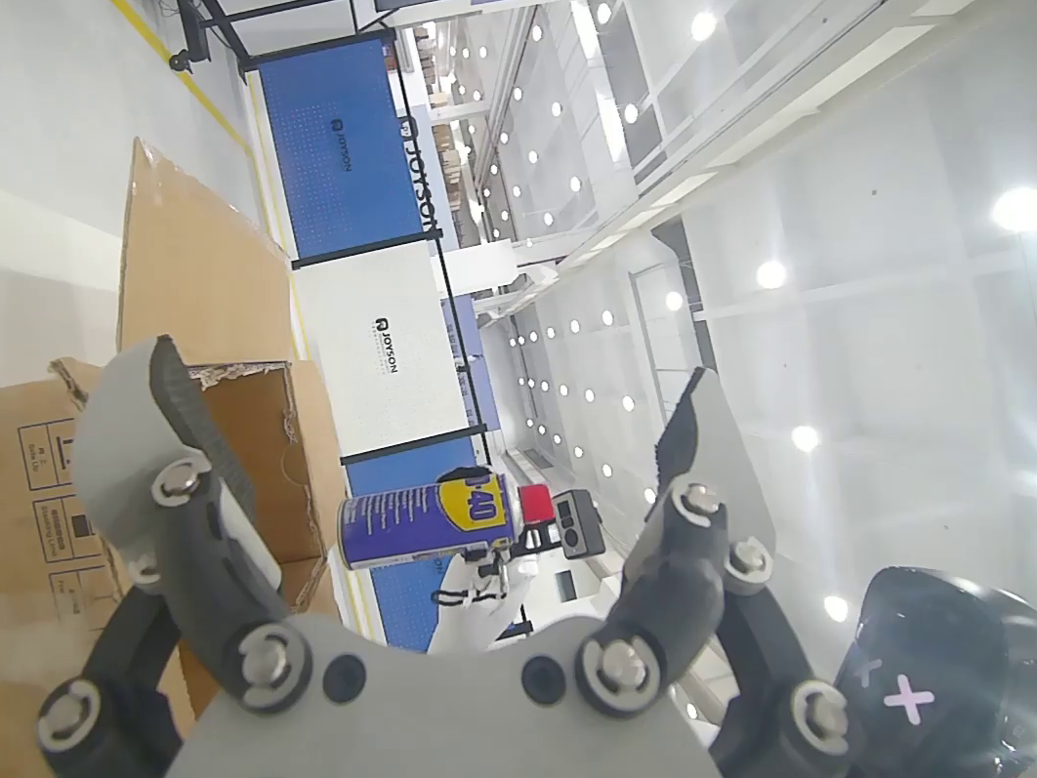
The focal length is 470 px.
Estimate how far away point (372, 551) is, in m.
0.418
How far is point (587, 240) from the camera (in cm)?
589.2
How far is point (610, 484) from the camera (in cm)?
682.1
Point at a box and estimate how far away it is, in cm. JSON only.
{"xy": [2, 588], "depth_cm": 23.0}
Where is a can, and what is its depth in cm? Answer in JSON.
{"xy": [440, 519], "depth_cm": 41.0}
